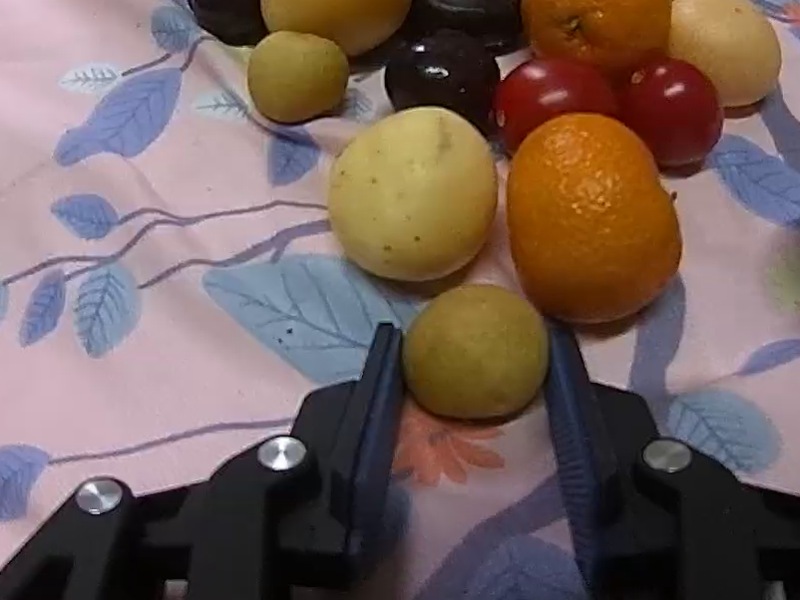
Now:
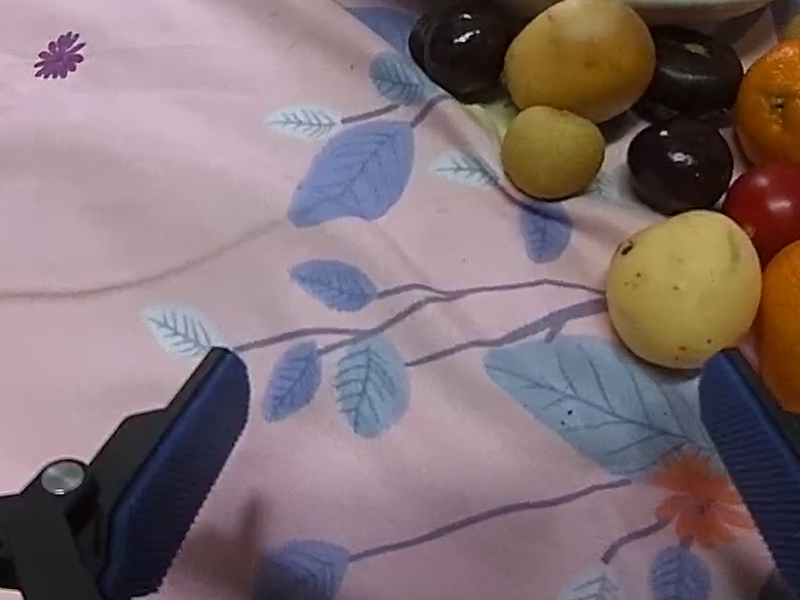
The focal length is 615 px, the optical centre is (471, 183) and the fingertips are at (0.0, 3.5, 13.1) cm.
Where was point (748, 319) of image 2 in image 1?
[477, 214]
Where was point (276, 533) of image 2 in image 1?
out of view
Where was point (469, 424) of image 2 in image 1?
[188, 341]
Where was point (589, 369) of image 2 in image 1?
[313, 288]
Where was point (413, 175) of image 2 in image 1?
[175, 115]
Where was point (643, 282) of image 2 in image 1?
[345, 180]
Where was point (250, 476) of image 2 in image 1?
out of view
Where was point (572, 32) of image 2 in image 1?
out of view
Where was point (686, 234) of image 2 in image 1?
[390, 127]
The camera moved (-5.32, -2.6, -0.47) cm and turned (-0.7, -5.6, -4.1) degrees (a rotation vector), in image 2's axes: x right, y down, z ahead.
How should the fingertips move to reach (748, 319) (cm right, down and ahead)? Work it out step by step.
Match in image 1: (477, 214)
Lens distortion: too large to triangulate
Depth by eye ~ 13.2 cm
Right of the camera ~ 6.5 cm
Down from the camera ~ 3.2 cm
From the fingertips = (right, down, depth) - fingertips = (6.5, 3.2, 13.2) - (0.0, 3.5, 13.1) = (6.5, -0.3, 0.1) cm
Between the fingers? no
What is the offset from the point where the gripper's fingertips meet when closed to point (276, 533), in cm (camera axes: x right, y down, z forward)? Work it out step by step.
Match in image 1: out of view, so can't triangulate
Depth by eye ~ 11.2 cm
Right of the camera ~ -4.2 cm
Down from the camera ~ 7.6 cm
From the fingertips = (right, down, depth) - fingertips = (-4.2, 7.6, 11.2) - (0.0, 3.5, 13.1) = (-4.2, 4.1, -1.9) cm
Between the fingers? no
